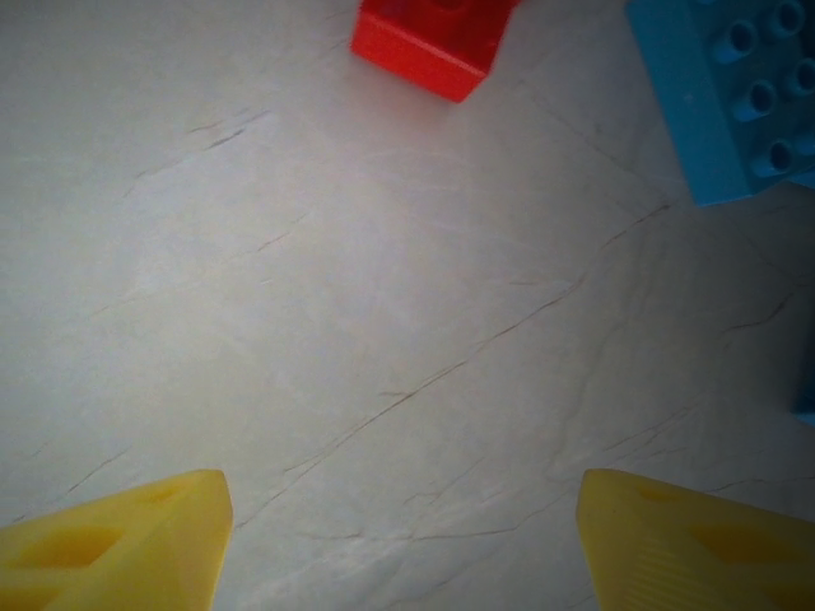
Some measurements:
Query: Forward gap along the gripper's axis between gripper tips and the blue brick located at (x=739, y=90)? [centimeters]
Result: 7.4 cm
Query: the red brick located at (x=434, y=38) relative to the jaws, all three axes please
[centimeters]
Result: 0.7 cm to the right, 7.7 cm up and 5.6 cm forward
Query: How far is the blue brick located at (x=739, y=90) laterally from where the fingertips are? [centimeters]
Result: 8.9 cm to the right
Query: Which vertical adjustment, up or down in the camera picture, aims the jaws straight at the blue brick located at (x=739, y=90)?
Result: up
